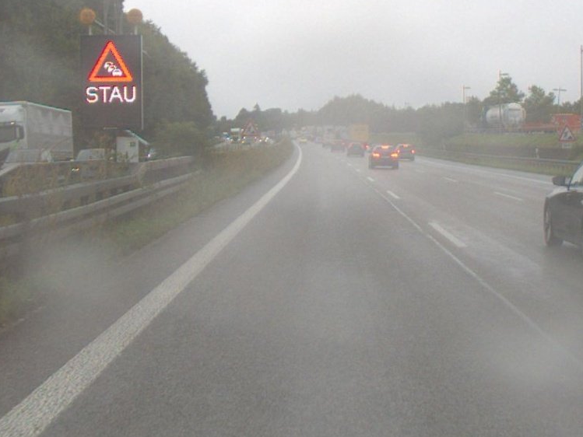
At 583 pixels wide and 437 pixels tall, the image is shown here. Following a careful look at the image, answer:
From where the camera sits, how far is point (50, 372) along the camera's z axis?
29.3 ft

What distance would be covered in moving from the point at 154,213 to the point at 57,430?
53.0 ft

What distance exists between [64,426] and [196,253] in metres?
11.4

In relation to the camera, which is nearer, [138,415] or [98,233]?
[138,415]

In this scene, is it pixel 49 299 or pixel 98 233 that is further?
pixel 98 233

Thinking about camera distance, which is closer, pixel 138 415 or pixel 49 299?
pixel 138 415

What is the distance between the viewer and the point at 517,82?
70996 millimetres

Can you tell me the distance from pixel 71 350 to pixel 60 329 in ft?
4.07

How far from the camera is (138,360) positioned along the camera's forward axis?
30.2 ft

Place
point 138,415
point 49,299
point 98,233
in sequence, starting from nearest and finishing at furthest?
point 138,415
point 49,299
point 98,233

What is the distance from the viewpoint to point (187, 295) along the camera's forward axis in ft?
44.1

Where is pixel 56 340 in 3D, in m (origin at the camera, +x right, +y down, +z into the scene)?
(-1.87, 0.92, 10.24)

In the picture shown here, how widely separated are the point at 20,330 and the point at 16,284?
2134mm

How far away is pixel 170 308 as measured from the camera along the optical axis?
12.4 metres

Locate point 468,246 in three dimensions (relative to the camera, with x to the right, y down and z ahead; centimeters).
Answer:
(280, 43, 1977)

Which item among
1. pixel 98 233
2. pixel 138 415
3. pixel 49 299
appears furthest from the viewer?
pixel 98 233

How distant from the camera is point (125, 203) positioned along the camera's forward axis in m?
20.1

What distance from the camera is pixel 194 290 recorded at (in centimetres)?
1373

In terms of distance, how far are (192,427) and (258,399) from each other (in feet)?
2.79

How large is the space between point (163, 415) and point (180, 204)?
57.7 feet

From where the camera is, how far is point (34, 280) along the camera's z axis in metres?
13.0

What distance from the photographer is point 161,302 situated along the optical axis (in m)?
12.7

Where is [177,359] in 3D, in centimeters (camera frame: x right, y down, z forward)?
(-82, 96, 916)
